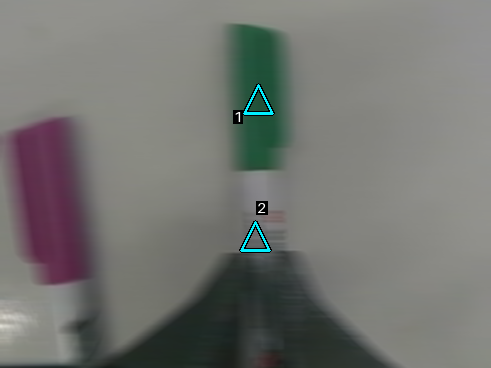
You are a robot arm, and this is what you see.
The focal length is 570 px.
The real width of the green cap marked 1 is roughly 1.3 cm.
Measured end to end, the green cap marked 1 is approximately 3.9 cm.
